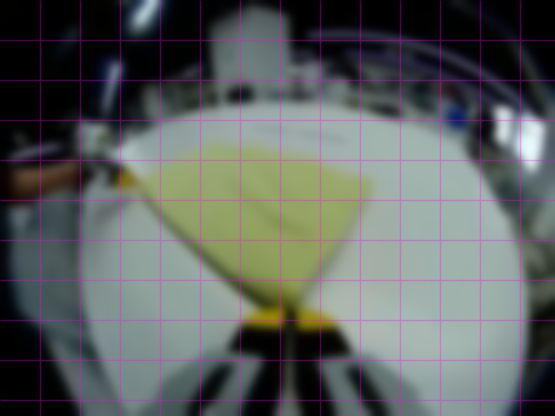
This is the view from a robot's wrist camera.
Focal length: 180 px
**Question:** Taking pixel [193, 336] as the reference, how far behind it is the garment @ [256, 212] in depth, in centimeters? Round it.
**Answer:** 8 cm, approximately.

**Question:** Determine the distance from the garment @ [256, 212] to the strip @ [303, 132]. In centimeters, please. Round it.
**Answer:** The distance is about 34 cm.

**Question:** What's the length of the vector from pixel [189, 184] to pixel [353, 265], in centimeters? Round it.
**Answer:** approx 26 cm

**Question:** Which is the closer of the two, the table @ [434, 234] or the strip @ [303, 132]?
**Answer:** The table is nearer.

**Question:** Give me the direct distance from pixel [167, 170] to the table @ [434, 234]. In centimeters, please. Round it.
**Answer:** 46 cm

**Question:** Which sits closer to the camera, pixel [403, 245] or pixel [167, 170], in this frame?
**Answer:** Should be pixel [403, 245].

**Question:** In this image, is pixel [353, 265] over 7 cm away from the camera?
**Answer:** Yes

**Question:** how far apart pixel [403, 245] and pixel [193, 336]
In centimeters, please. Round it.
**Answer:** Looks like 21 cm.

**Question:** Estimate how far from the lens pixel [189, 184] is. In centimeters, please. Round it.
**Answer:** Somewhere near 26 cm.

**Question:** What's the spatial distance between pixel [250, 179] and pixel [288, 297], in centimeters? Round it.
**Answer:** I get 17 cm.

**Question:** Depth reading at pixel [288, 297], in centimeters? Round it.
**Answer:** Close to 12 cm.

